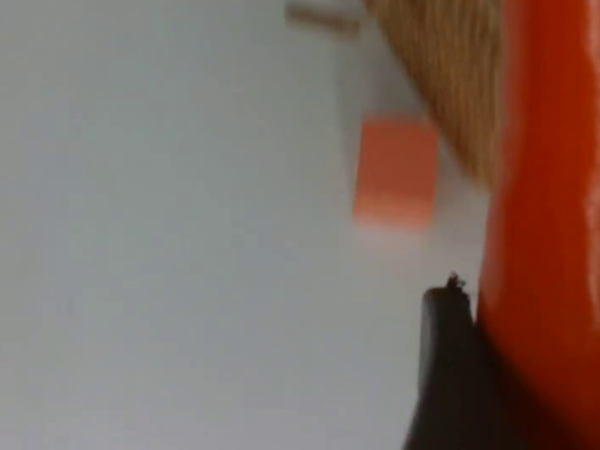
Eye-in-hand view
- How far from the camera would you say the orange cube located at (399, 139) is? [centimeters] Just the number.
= 33.8
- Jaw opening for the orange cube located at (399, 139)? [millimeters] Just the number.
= 34
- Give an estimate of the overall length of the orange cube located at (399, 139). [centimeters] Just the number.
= 5.2
